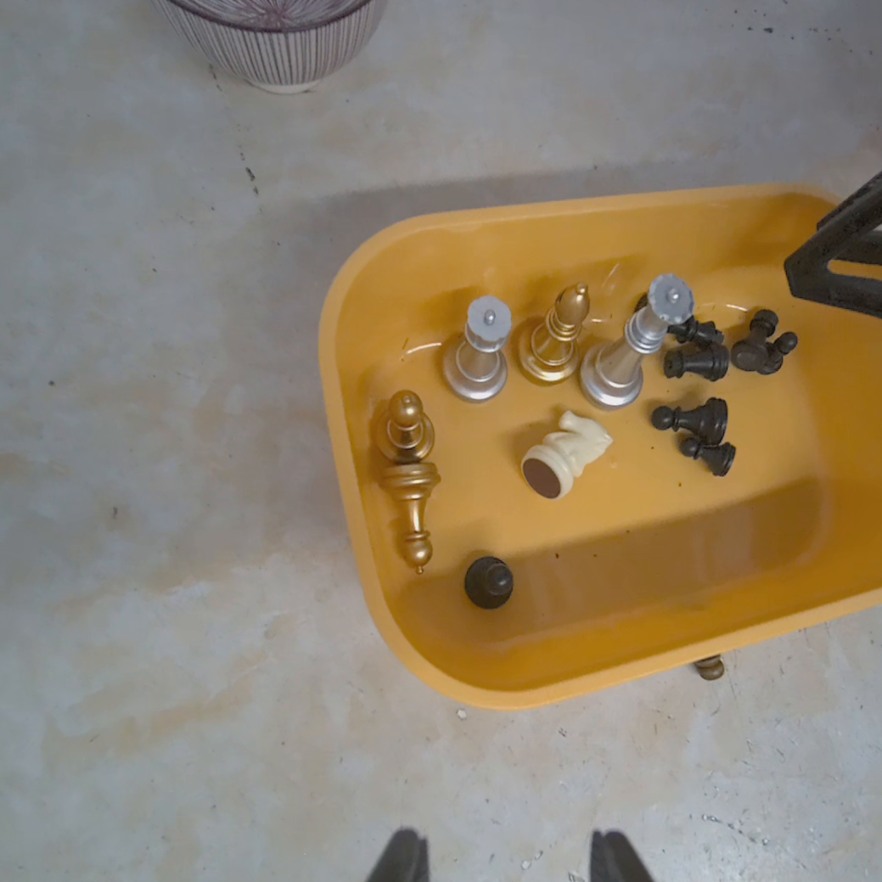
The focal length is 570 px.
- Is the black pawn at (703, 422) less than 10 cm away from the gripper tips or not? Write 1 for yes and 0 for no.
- 0
